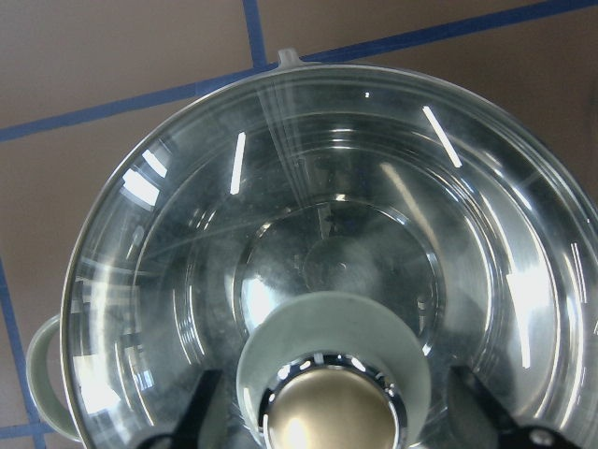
whats closer to the camera point 110,422 or the knob at 336,412
Answer:
the knob at 336,412
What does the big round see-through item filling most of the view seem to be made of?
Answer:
Clear glass
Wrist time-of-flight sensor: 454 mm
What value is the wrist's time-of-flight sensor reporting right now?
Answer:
The time-of-flight sensor reads 454 mm.
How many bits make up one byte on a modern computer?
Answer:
Eight bits
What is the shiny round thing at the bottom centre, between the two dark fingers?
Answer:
A lid knob
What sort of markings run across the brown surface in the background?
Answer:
Straight dark blue lines cross it, like the lines between tiles.
